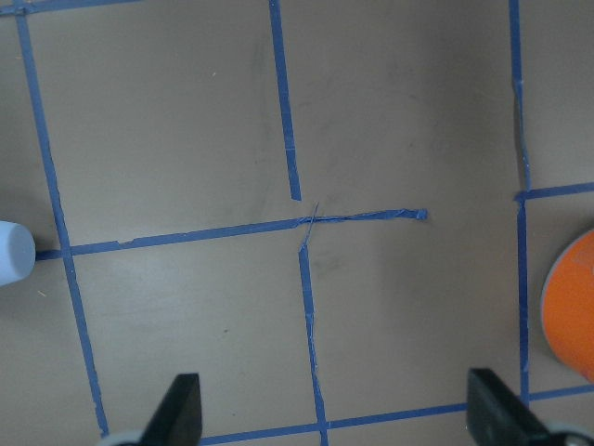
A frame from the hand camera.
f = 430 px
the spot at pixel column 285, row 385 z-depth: 48.1 centimeters
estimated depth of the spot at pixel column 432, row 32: 42.7 centimeters
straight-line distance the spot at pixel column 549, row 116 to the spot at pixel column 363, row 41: 20.9 centimeters
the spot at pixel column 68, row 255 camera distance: 44.8 centimeters
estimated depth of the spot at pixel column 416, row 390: 48.8 centimeters
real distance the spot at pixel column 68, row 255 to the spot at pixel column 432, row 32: 43.5 centimeters
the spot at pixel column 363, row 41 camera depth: 42.6 centimeters
